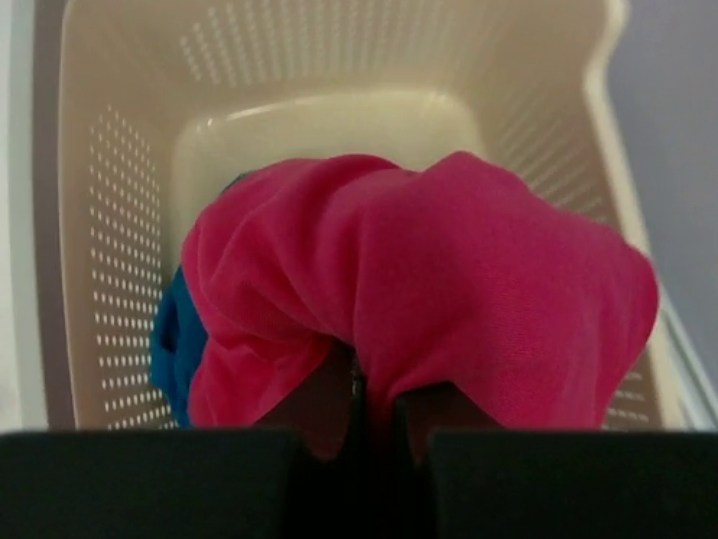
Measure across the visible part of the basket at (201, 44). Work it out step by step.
Real size ≈ 26.9 cm
Edges: (10, 176), (619, 140)
Size in the image = √((619 − 10)² + (176 − 140)²) = 610 px
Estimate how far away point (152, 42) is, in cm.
31.0
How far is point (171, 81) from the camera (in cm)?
35.1
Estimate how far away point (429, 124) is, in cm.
43.0
